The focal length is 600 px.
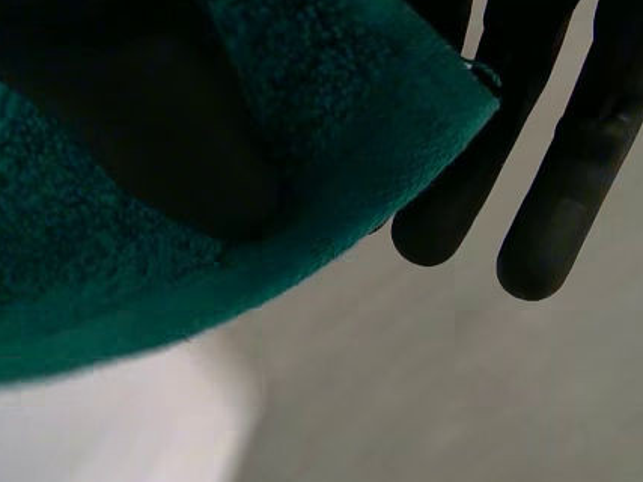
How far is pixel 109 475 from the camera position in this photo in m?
0.439

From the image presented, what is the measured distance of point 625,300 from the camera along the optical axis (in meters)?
0.635

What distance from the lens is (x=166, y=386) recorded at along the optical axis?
58.1 cm

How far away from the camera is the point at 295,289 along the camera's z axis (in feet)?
2.172

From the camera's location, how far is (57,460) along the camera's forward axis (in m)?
0.405

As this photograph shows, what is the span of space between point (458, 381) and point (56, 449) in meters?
0.433

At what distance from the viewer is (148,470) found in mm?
480

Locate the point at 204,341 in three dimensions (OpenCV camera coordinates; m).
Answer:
(-0.134, 0.115, 0.683)

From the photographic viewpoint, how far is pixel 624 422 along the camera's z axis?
67.0 cm

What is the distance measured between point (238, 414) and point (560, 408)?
37.6 cm

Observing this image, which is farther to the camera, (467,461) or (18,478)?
(467,461)

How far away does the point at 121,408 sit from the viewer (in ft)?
1.640

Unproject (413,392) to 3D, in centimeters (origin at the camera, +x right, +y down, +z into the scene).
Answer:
(10.8, 17.7, 68.1)

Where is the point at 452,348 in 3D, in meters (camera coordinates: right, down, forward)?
(0.149, 0.123, 0.664)

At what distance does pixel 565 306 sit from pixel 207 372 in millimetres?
407

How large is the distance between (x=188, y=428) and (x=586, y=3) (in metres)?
0.559

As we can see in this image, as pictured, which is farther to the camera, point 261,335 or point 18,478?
point 261,335

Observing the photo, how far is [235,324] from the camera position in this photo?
2.217 ft

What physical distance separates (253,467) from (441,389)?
25.3cm

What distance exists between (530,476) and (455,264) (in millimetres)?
292
